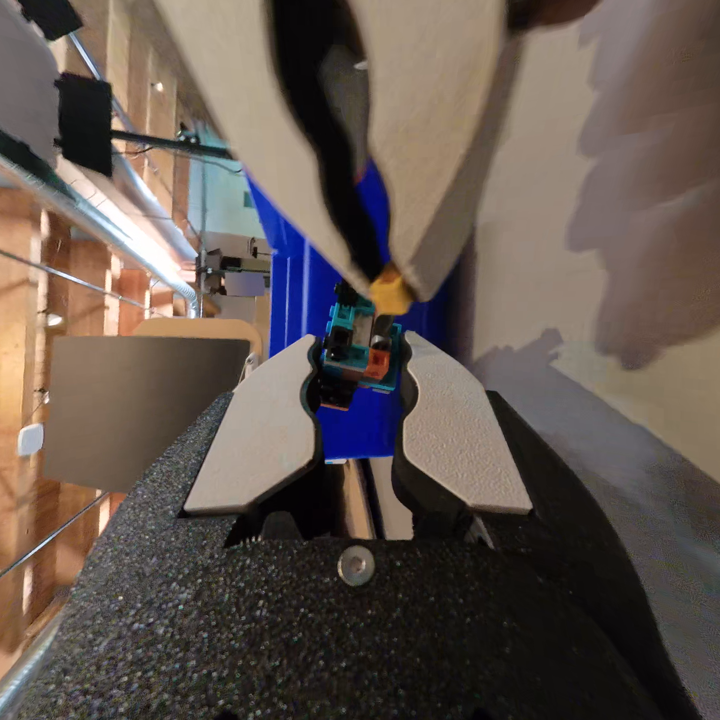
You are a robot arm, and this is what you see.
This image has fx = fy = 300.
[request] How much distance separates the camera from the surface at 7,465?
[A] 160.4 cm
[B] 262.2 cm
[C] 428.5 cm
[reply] B
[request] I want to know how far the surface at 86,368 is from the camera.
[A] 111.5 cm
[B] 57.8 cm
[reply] B
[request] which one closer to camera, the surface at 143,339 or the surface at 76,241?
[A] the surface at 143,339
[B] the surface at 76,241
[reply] A
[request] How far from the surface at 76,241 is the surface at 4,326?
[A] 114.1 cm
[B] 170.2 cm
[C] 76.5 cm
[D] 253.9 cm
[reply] B
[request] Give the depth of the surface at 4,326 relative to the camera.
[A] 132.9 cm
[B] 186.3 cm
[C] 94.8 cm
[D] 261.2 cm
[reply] D
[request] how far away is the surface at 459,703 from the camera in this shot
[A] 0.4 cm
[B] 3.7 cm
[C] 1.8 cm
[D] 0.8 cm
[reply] B
